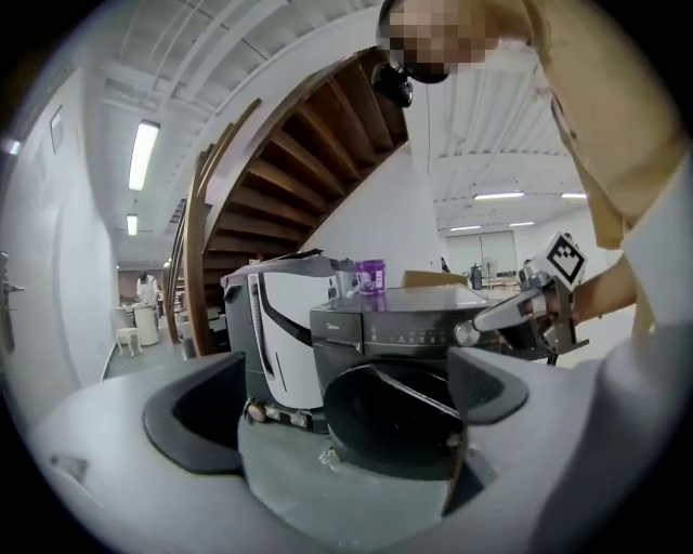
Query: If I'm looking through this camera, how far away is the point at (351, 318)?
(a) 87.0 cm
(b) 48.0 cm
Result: b
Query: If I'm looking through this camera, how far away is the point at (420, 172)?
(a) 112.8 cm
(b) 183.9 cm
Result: b
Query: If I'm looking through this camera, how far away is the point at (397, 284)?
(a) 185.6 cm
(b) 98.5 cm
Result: a
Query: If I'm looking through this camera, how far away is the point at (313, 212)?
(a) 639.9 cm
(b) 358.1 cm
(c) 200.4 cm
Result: c
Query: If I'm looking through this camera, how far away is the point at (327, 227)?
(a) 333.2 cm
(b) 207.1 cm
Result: b
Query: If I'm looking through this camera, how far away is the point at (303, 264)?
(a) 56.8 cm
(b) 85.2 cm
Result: b
